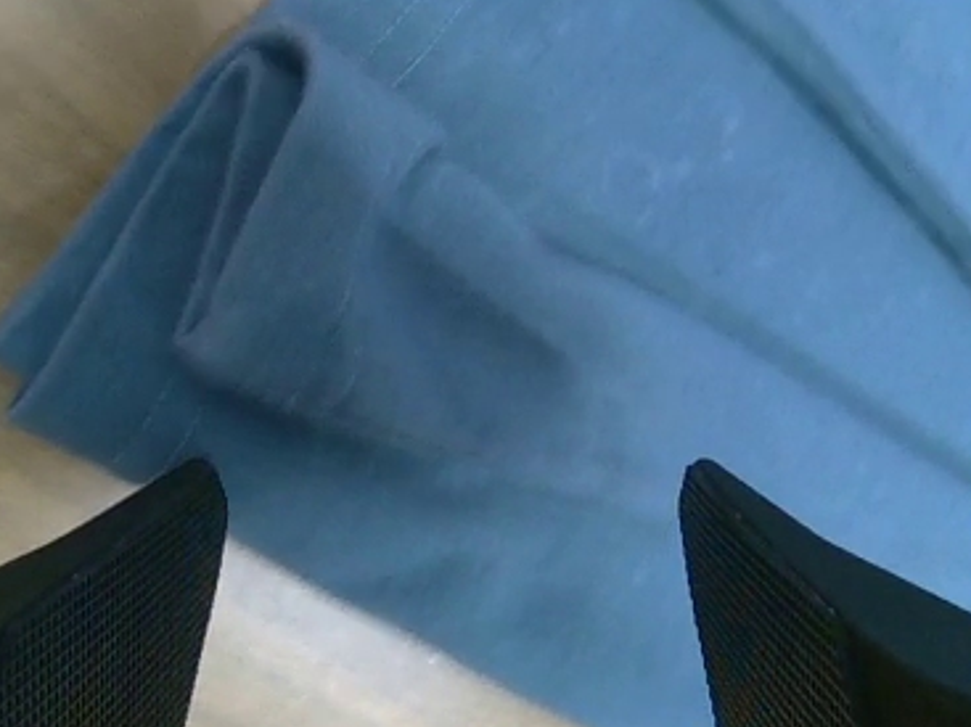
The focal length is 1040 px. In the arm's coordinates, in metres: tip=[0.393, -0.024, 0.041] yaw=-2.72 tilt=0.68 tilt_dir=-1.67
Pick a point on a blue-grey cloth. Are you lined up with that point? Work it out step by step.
Blue-grey cloth: pixel (490, 241)
Spot straight below the gripper: (403, 423)
Offset right in the image ≈ 0.016 m
Offset up in the image ≈ 0.028 m
Image right, in the arm's axes = (cos(yaw), sin(yaw)) = (cos(-2.72), sin(-2.72)) = (-0.912, -0.409)
Image up, in the arm's axes = (-sin(yaw), cos(yaw)) = (0.409, -0.912)
Move = offset right * image right + offset up * image up = 0.016 * (-0.912, -0.409) + 0.028 * (0.409, -0.912) = (-0.003, -0.032) m
New position = tip + move = (0.393, -0.024) + (-0.003, -0.032) = (0.390, -0.056) m
Distance to move = sqrt((-0.003)^2 + (-0.032)^2) = 0.032 m
Lined up (within 0.02 m)? 0.032 >= 0.02, so no
